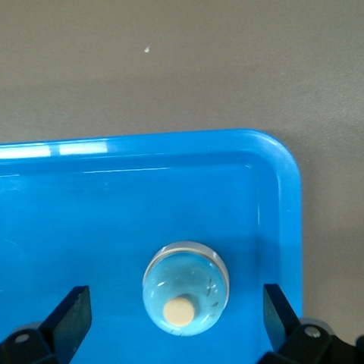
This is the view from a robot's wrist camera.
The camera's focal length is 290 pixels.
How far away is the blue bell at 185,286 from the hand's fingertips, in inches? 1.1
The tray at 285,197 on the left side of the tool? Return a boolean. false
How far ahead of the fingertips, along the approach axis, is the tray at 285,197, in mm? 24
